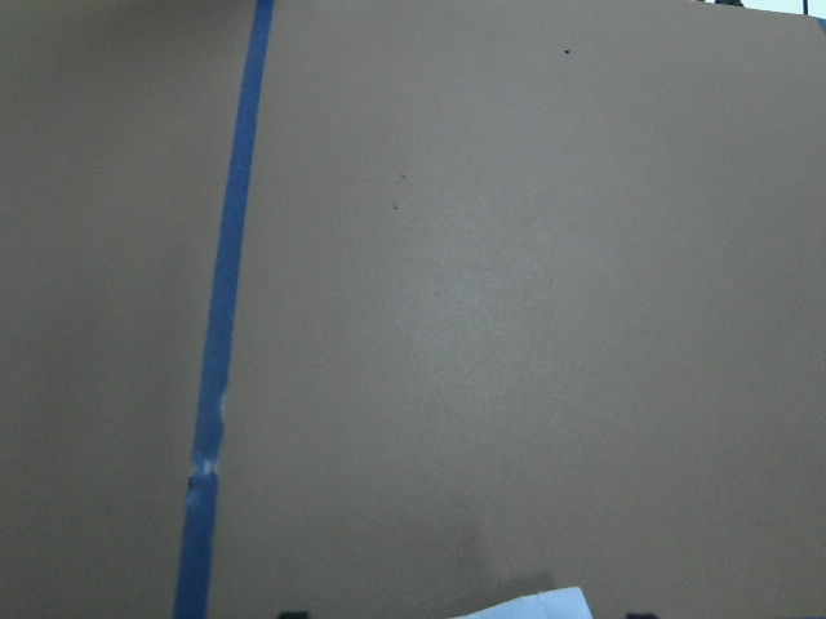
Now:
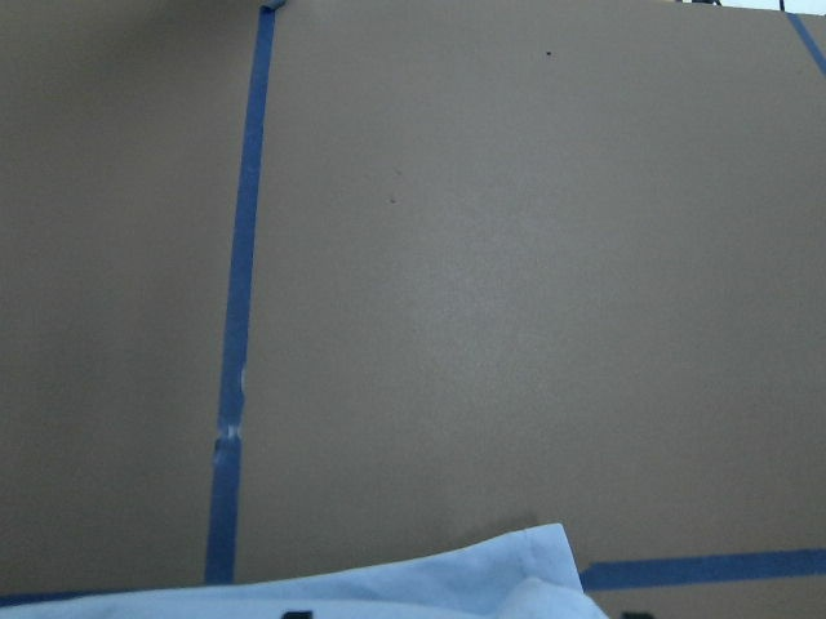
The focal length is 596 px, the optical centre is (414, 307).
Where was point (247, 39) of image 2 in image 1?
[242, 25]
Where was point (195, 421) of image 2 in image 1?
[166, 454]
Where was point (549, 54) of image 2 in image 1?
[567, 53]
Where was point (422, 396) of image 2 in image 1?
[424, 430]
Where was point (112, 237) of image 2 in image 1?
[83, 240]
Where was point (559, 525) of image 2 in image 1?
[578, 590]
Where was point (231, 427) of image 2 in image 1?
[207, 462]
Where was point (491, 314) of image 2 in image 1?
[501, 337]
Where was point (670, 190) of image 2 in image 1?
[696, 204]
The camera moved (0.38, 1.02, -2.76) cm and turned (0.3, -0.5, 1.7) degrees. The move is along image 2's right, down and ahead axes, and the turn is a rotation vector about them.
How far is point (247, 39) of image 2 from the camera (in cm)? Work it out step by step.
Same point in image 1: (242, 25)
Lens distortion: small
With the camera's turn undone = (242, 25) rotated by (-0.3, 0.5, -1.7) degrees = (240, 35)
Shift in x = 240 − 247 = -7 px, too small to triangulate
Estimated depth ≈ 36.9 cm
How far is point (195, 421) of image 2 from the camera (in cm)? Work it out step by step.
Same point in image 1: (166, 454)
Lens distortion: small
With the camera's turn undone = (166, 454) rotated by (-0.3, 0.5, -1.7) degrees = (176, 464)
Shift in y = 464 − 421 = 43 px
Pixels from centre = 464 − 307 = 157 px
Depth = (focal length × move down − pixels from centre × move ahead) / shift = (596 × 1.02 − 157 × (-2.76)) / 43 = (607.92 − (-433.32)) / 43 = 1041.24 / 43 = 24.2 cm
